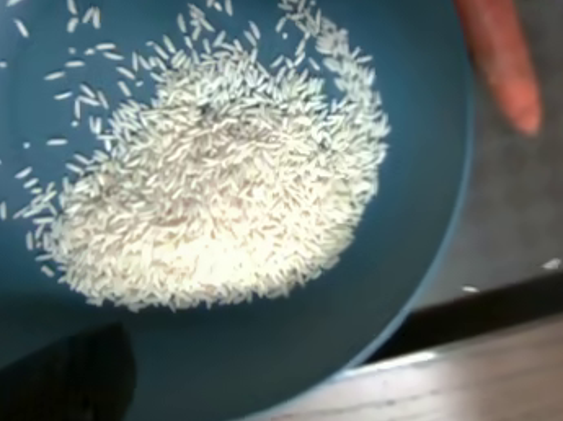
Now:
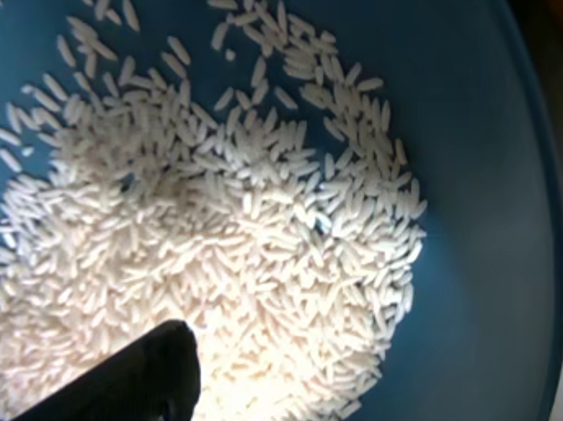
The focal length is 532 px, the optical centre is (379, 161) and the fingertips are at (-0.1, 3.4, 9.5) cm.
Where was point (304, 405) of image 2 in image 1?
[302, 260]
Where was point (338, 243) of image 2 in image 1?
[334, 153]
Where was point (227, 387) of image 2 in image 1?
[258, 242]
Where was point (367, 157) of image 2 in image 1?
[357, 101]
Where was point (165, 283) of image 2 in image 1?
[229, 169]
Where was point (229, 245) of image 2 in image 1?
[271, 148]
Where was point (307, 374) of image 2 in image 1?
[307, 237]
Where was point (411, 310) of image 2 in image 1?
[375, 193]
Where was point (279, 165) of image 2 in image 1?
[305, 102]
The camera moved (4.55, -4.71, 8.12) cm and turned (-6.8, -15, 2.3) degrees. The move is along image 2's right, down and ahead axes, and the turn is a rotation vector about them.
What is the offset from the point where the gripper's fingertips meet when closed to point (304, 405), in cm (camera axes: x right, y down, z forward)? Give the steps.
In image 1: (302, 260)
Lens distortion: small
Corrected for the turn = (302, 260) rotated by (6.8, 15, -2.3) degrees = (445, 195)
Disparity in y = 195 - 405 = -210 px
Pixels from centre = 195 - 161 = 34 px
Depth = (focal length × move down - pixels from centre × move ahead) / disparity = (532 × (-4.71) - 34 × 8.12) / (-210) = (-2505.72 - 276.08) / (-210) = -2781.8 / (-210) = 13.2 cm
Right of the camera = (x - centre x) × depth / focal length = (304 - 379) × 13.2 / 532 = -1.9 cm
Down from the camera = (y - centre y) × depth / focal length = (405 - 161) × 13.2 / 532 = 6.1 cm
From the fingertips = (right, down, depth) - fingertips = (-1.9, 6.1, 13.2) - (-0.1, 3.4, 9.5) = (-1.8, 2.7, 3.7) cm
Between the fingers? no
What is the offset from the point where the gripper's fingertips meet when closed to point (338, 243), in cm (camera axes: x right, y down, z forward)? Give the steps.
In image 1: (334, 153)
Lens distortion: small
Corrected for the turn = (334, 153) rotated by (6.8, 15, -2.3) degrees = (473, 88)
Disparity in y = 88 - 243 = -155 px
Pixels from centre = 88 - 161 = -73 px
Depth = (focal length × move down - pixels from centre × move ahead) / disparity = (532 × (-4.71) - (-73) × 8.12) / (-155) = (-2505.72 - (-592.76)) / (-155) = -1912.96 / (-155) = 12.3 cm
Right of the camera = (x - centre x) × depth / focal length = (338 - 379) × 12.3 / 532 = -0.9 cm
Down from the camera = (y - centre y) × depth / focal length = (243 - 161) × 12.3 / 532 = 1.9 cm
From the fingertips = (right, down, depth) - fingertips = (-0.9, 1.9, 12.3) - (-0.1, 3.4, 9.5) = (-0.8, -1.5, 2.8) cm
Between the fingers? no
